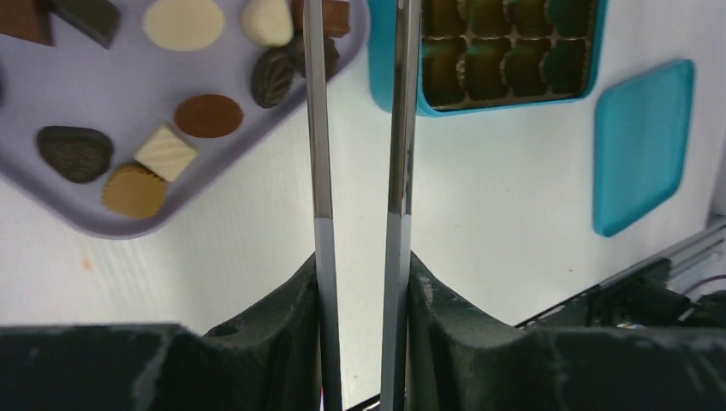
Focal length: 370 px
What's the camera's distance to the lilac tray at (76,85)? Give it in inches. approximately 7.5 in
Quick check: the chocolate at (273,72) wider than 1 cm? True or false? true
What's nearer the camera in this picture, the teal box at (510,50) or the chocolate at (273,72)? the chocolate
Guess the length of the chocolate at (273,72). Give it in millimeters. approximately 35 mm
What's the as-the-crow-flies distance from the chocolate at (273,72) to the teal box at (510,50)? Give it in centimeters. approximately 17.0 cm
